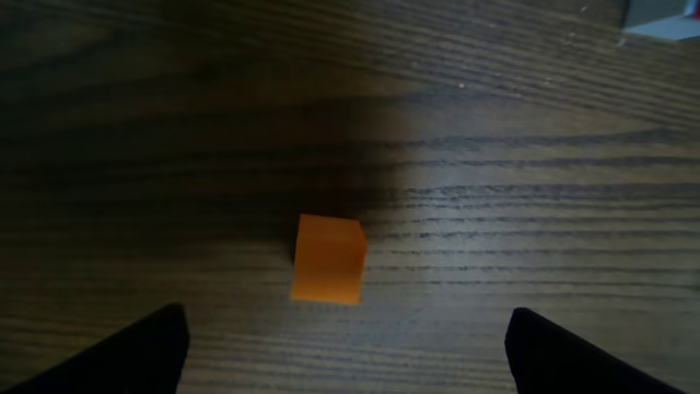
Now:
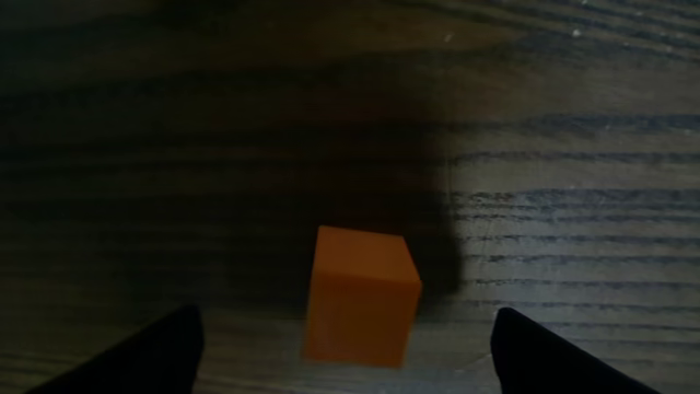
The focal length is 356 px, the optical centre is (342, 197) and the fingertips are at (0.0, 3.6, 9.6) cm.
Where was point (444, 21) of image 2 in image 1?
[378, 78]
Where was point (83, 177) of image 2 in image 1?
[136, 182]
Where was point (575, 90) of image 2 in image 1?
[464, 120]
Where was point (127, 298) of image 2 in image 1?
[162, 271]
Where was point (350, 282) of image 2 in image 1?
[321, 243]
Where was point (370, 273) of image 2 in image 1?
[334, 238]
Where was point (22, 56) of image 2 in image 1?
[99, 101]
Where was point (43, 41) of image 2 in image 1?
[115, 91]
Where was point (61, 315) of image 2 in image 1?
[110, 287]
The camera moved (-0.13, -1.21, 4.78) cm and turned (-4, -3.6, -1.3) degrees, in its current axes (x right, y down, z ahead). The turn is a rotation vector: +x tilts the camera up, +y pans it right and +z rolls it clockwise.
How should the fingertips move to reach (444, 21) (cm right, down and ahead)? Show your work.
Same point in image 1: (378, 78)
Lens distortion: small
With the camera's turn undone = (378, 78) rotated by (4, 3.6, 1.3) degrees = (405, 50)
Shift in x = 405 - 444 = -39 px
Pixels from centre = 405 - 342 = 63 px
Depth = (focal length * move right - pixels from centre * move ahead) / shift = (356 * (-0.13) - 63 * 4.78) / (-39) = (-46.28 - 301.14) / (-39) = -347.42 / (-39) = 8.9 cm
Right of the camera = (x - centre x) * depth / focal length = (444 - 342) * 8.9 / 356 = 2.6 cm
Down from the camera = (y - centre y) * depth / focal length = (21 - 197) * 8.9 / 356 = -4.4 cm
Offset = (right, down, depth) - fingertips = (2.6, -4.4, 8.9) - (0.0, 3.6, 9.6) = (2.6, -8.0, -0.7) cm
Between the fingers? no
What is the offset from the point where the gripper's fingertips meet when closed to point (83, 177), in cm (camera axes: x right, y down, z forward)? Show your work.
Same point in image 1: (136, 182)
Lens distortion: small
With the camera's turn undone = (136, 182) rotated by (4, 3.6, 1.3) degrees = (164, 154)
Shift in x = 164 - 83 = 81 px
Pixels from centre = 164 - 342 = -178 px
Depth = (focal length * move right - pixels from centre * move ahead) / shift = (356 * (-0.13) - (-178) * 4.78) / 81 = (-46.28 - (-850.84)) / 81 = 804.56 / 81 = 9.9 cm
Right of the camera = (x - centre x) * depth / focal length = (83 - 342) * 9.9 / 356 = -7.2 cm
Down from the camera = (y - centre y) * depth / focal length = (177 - 197) * 9.9 / 356 = -0.6 cm
Offset = (right, down, depth) - fingertips = (-7.2, -0.6, 9.9) - (0.0, 3.6, 9.6) = (-7.2, -4.2, 0.3) cm
Between the fingers? no
